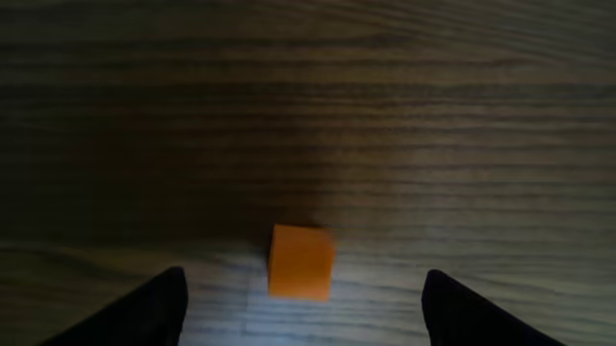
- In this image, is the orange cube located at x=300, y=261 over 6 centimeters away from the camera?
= Yep
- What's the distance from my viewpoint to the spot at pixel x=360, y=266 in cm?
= 16.5
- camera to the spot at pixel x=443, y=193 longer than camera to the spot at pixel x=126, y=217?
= Yep
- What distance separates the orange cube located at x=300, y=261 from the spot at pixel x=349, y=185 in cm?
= 5.1
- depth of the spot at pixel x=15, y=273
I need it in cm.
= 14.3
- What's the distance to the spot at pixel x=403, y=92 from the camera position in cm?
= 16.7
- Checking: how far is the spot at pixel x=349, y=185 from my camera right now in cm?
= 16.4
